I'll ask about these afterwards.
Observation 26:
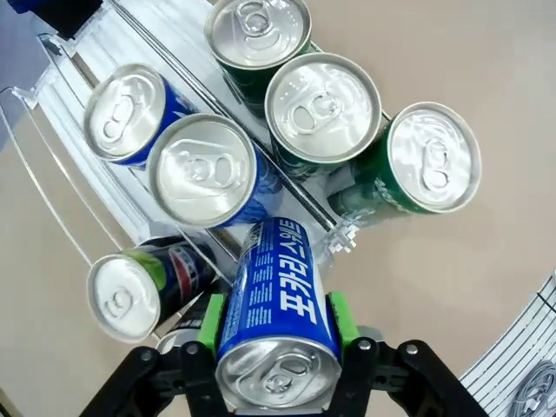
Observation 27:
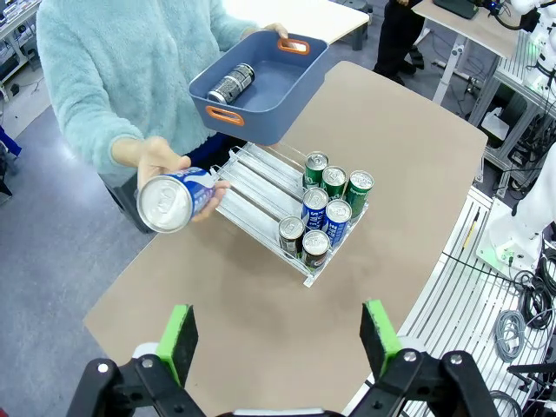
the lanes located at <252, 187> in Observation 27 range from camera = 31.4 inches
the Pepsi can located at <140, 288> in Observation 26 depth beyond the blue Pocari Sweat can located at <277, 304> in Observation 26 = 1.6 inches
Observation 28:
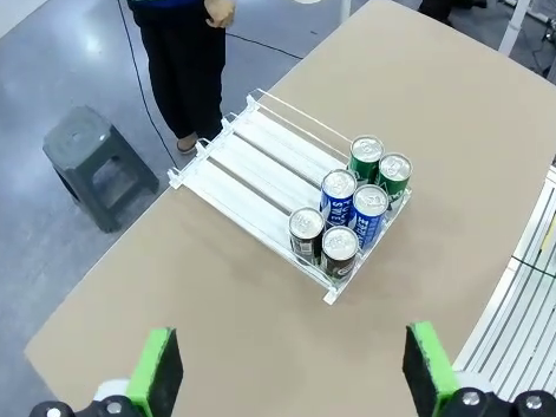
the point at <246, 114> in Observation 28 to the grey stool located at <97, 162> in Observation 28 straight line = 35.1 inches
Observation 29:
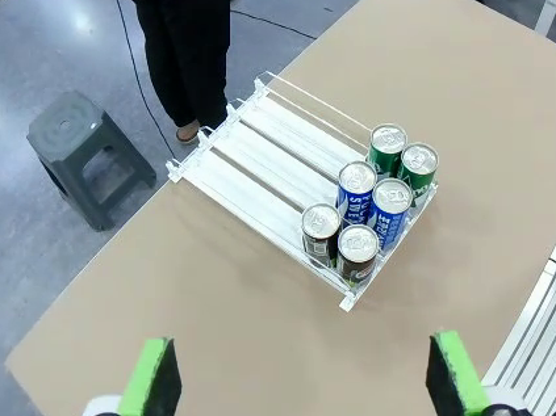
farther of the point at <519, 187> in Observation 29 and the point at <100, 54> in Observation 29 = the point at <100, 54> in Observation 29
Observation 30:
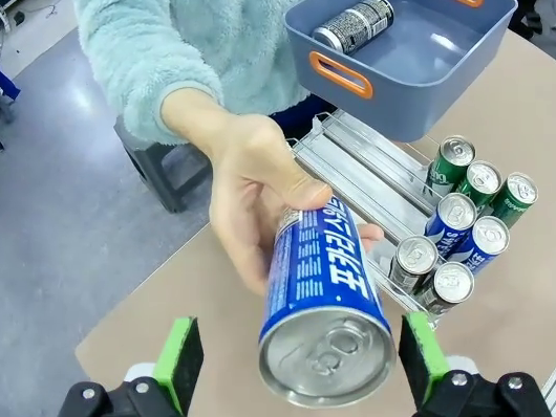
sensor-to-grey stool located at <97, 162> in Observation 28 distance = 59.1 inches
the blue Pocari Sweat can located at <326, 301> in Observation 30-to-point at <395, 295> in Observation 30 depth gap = 15.6 inches
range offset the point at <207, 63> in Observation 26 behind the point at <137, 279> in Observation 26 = 4.4 inches
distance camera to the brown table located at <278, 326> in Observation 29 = 26.6 inches
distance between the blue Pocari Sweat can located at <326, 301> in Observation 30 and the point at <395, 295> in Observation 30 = 17.2 inches
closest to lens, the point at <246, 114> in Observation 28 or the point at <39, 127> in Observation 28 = the point at <246, 114> in Observation 28
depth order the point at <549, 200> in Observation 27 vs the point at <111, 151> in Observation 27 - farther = the point at <549, 200> in Observation 27
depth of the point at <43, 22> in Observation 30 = 108.3 inches
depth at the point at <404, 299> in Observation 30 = 20.6 inches
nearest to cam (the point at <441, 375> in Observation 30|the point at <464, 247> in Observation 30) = the point at <441, 375> in Observation 30
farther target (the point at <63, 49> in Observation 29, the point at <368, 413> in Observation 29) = the point at <63, 49> in Observation 29
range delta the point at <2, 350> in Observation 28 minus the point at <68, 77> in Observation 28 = -29.2 inches
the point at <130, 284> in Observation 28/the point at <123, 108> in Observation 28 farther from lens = the point at <123, 108> in Observation 28
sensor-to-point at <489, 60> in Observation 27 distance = 99.5 inches
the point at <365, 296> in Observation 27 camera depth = 26.0 inches
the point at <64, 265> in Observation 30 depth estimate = 64.3 inches
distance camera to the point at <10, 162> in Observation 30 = 78.8 inches
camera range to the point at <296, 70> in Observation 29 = 35.0 inches
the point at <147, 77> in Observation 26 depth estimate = 5.0 inches
